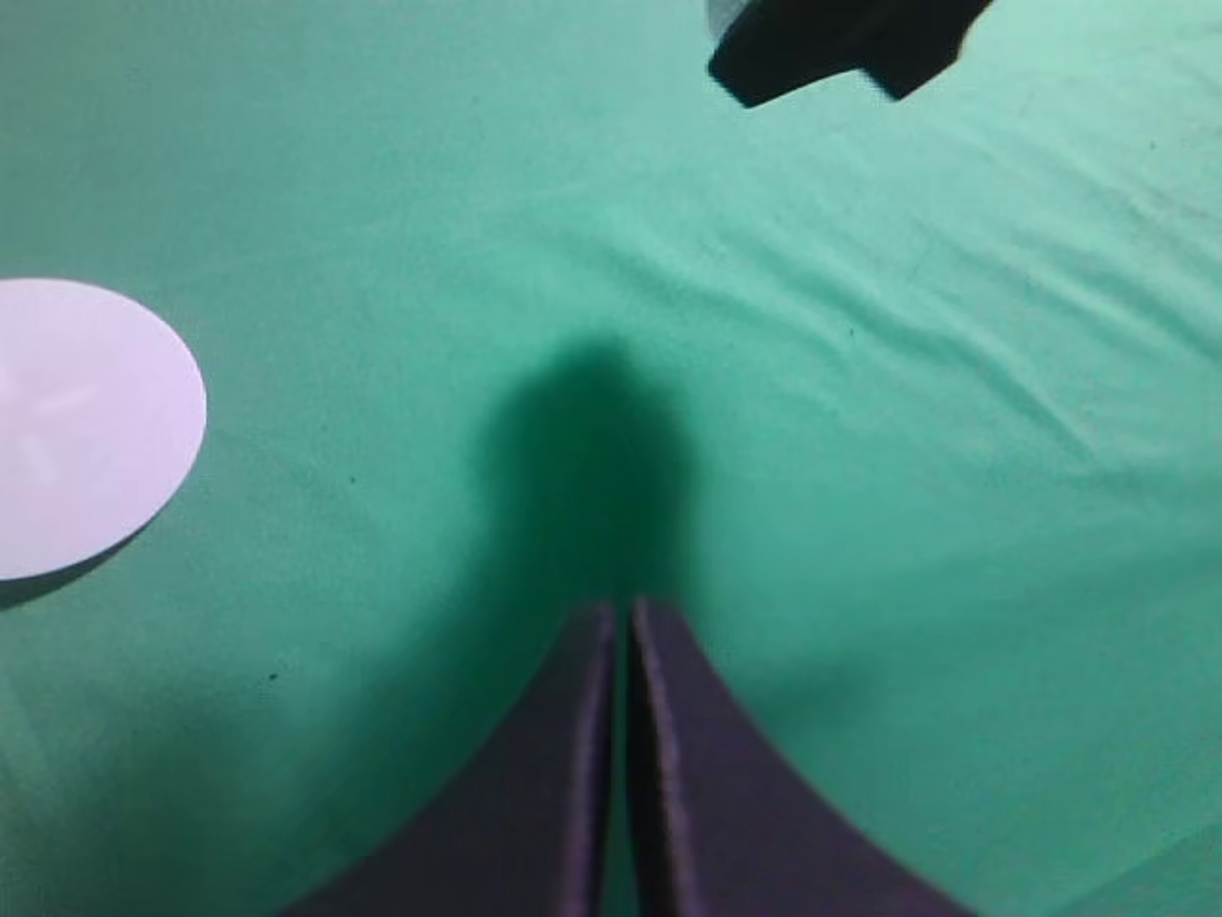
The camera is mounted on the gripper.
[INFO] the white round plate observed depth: 0.338 m
